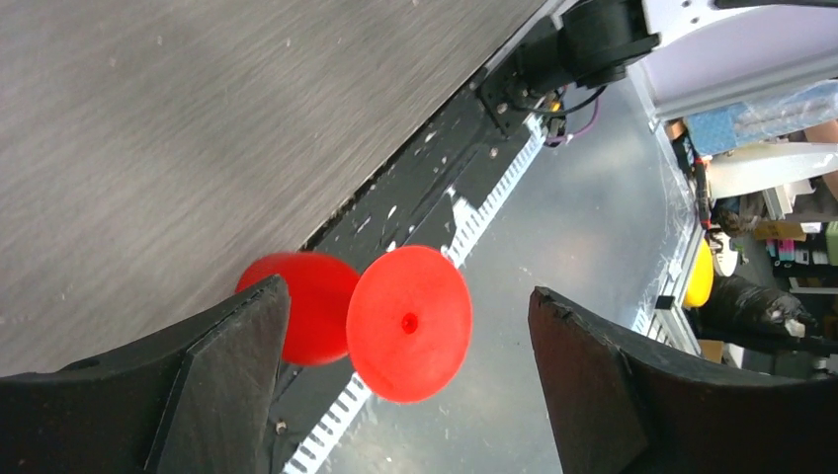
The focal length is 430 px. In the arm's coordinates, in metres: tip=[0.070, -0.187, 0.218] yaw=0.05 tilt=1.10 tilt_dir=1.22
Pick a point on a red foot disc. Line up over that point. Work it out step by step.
Red foot disc: pixel (408, 320)
Spot straight below the gripper: (238, 284)
Error right in the image ≈ 0.037 m
Error up in the image ≈ -0.016 m
Image right, in the arm's axes = (cos(yaw), sin(yaw)) = (cos(0.05), sin(0.05)) = (0.999, 0.050)
Image up, in the arm's axes = (-sin(yaw), cos(yaw)) = (-0.050, 0.999)
Move = error right × image right + error up × image up = 0.037 × (0.999, 0.050) + (-0.016) × (-0.050, 0.999) = (0.038, -0.014) m
New position = tip + move = (0.070, -0.187) + (0.038, -0.014) = (0.108, -0.201) m
Length of the move = √(0.038² + (-0.014)²) = 0.040 m
Lined up to begin with (within 0.02 m)? 0.040 ≥ 0.02, so no
